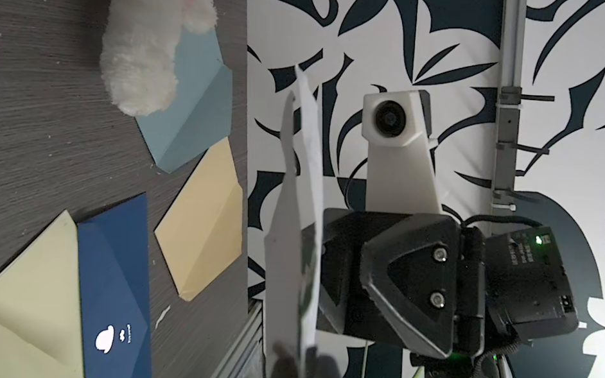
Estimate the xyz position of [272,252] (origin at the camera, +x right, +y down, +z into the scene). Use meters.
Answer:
(-0.007, 0.014, 0.106)

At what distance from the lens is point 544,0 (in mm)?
669

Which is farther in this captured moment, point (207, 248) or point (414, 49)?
point (414, 49)

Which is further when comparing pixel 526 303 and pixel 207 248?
pixel 207 248

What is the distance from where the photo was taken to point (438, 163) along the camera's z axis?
2.506 feet

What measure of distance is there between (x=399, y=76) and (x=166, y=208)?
0.452m

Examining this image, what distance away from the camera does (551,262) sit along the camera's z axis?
0.283m

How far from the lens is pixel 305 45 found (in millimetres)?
774

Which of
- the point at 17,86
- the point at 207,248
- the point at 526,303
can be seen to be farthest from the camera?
the point at 207,248

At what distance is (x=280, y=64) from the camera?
0.793 m

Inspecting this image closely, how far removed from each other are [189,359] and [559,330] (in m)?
0.484

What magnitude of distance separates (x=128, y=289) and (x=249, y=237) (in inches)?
18.35

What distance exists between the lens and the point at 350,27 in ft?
2.453

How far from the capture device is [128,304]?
427 mm

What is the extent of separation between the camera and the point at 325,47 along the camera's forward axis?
0.766m

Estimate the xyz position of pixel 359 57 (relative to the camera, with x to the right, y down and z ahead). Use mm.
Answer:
(104, -224, 756)

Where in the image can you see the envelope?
(297, 237)

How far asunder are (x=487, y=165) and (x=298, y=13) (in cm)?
41.7
